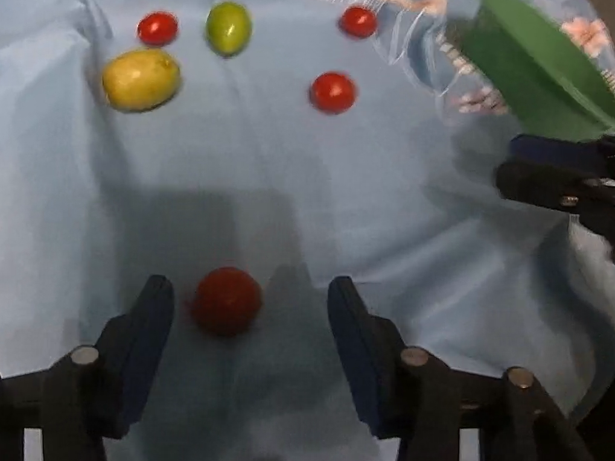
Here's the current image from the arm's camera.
the red tomato at 226,305 width ... 2.6 cm
the red tomato at 226,305/the yellow-green fruit at 142,79 closer to camera ... the red tomato
